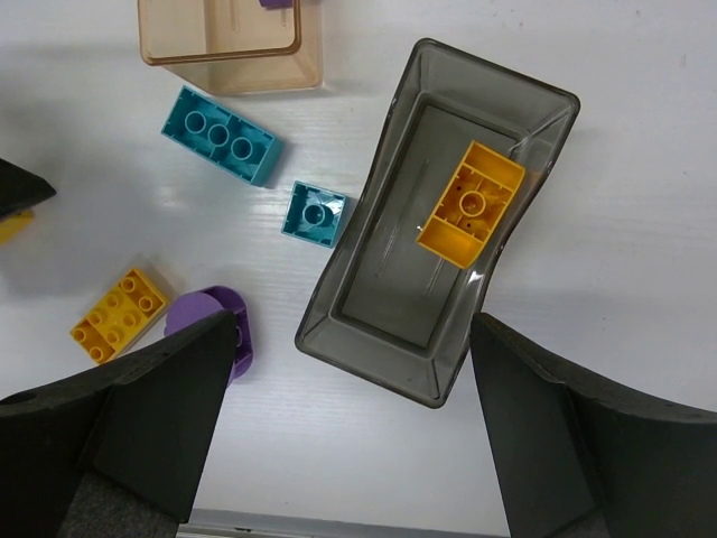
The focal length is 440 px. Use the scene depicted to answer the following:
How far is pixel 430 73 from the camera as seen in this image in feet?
0.75

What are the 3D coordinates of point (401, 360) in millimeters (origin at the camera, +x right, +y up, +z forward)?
(19, -55, 256)

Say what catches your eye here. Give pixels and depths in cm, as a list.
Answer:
- small teal square brick [315,213]: 25.8 cm
- longer yellow brick [118,314]: 27.4 cm
- dark smoky bin [370,241]: 27.2 cm
- longer teal brick [220,135]: 26.1 cm

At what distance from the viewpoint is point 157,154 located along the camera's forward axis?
28.0 cm

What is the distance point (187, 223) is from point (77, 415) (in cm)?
23.0

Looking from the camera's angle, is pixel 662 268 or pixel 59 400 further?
pixel 662 268

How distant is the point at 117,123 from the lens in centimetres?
28.1

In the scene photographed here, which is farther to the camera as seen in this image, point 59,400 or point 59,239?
point 59,239

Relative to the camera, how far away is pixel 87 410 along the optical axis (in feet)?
0.24

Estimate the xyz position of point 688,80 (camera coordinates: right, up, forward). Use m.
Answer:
(0.182, 0.105, 0.247)

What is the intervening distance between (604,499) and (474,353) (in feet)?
0.26

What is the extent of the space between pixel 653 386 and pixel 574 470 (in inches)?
9.35

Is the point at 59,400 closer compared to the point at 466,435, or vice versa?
the point at 59,400

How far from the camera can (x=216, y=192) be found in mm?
279

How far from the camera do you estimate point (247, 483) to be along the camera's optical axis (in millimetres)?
295

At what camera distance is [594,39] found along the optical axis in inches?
9.84

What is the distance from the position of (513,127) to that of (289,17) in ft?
0.49

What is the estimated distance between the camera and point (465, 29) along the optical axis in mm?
256
